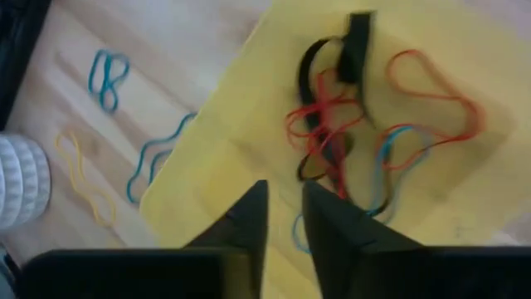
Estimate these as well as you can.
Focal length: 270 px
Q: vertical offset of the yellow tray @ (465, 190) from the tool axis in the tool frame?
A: 0.042 m down
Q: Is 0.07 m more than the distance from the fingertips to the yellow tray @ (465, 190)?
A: nope
